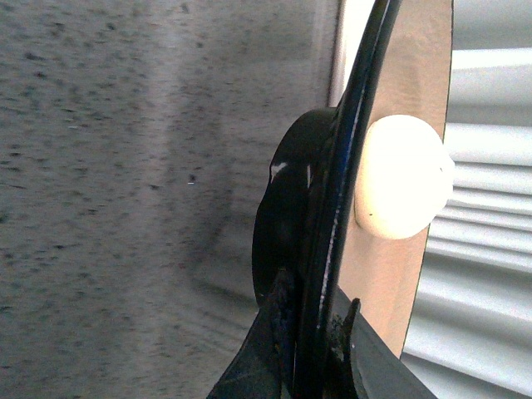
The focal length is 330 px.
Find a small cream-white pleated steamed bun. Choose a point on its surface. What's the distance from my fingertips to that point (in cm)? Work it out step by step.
Where the fingertips would meet: at (292, 278), depth ≈ 10.0 cm
Small cream-white pleated steamed bun: at (403, 186), depth ≈ 14.3 cm
Ahead = object depth − fingertip depth = 14.3 − 10.0 = 4.3 cm
Right of the fingertips ≈ 5.2 cm
Down from the fingertips ≈ -3.0 cm
Straight-line distance = √(ahead² + right² + down²) = √(4.3² + 5.2² + (-3.0)²) = 7.4 cm
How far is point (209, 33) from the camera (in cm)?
15.1
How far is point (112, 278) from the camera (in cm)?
12.3
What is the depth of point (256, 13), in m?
0.18
